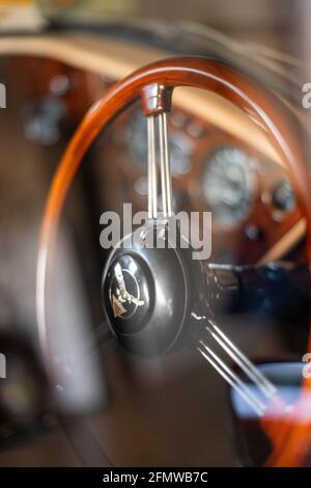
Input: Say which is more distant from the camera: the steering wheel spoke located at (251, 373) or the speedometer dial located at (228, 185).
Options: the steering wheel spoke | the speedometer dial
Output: the speedometer dial
